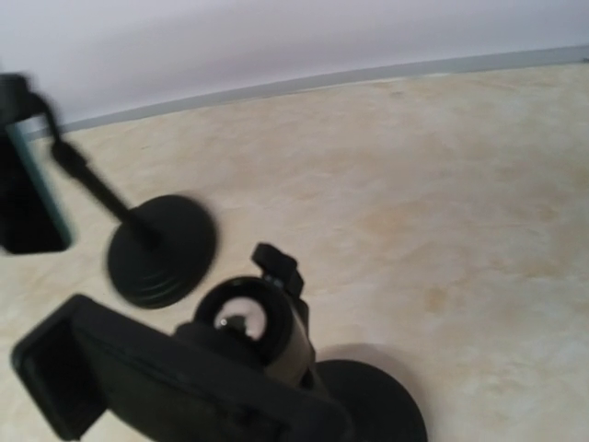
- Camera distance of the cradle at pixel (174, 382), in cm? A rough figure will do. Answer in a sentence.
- From the viewpoint of this photo, the cradle at pixel (174, 382) is 8 cm away.
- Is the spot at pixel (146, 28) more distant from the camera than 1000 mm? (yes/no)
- no
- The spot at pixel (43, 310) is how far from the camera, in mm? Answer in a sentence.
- Seen from the camera, the spot at pixel (43, 310) lies at a depth of 427 mm.
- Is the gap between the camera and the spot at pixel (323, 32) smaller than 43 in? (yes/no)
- yes
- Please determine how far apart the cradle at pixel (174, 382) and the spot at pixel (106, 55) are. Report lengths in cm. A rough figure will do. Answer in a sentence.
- The straight-line distance between the cradle at pixel (174, 382) and the spot at pixel (106, 55) is 52 cm.
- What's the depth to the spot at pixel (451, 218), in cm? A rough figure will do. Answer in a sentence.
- The estimated depth of the spot at pixel (451, 218) from the camera is 36 cm.
